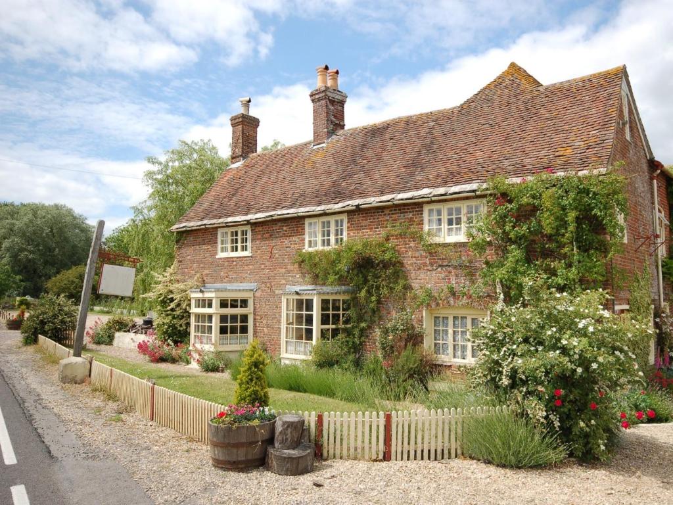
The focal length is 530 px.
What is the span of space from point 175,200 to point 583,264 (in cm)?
2377

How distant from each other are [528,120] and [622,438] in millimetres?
8632

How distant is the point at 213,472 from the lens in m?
7.46

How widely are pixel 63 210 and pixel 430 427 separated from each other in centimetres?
6365

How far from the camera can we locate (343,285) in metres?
15.2

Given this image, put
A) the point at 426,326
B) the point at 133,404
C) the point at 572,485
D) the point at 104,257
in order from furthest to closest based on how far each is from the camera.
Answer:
the point at 104,257
the point at 426,326
the point at 133,404
the point at 572,485

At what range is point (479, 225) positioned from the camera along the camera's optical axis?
1225 centimetres

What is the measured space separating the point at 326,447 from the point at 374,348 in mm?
6473

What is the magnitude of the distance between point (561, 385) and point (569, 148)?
22.1 ft

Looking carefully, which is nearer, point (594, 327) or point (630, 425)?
point (594, 327)

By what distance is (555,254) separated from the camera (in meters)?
11.6

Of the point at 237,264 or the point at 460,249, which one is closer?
the point at 460,249

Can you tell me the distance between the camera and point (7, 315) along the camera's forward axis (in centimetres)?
3772

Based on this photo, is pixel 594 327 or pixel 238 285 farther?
pixel 238 285

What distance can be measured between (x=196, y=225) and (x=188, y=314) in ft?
11.1

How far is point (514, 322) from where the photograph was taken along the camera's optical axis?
8594 mm

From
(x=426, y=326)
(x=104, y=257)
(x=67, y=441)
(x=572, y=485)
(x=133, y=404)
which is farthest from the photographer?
(x=104, y=257)

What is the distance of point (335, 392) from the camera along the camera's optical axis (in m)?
11.5

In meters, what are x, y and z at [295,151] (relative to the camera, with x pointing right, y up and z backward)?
(-1.66, 4.07, -21.31)

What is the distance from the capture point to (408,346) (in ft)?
42.3

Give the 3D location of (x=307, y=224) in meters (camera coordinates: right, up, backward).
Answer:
(-0.90, 0.88, -16.58)

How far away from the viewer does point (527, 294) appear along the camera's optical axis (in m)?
9.34

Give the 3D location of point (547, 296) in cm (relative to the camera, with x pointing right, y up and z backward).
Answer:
(346, -73, -868)
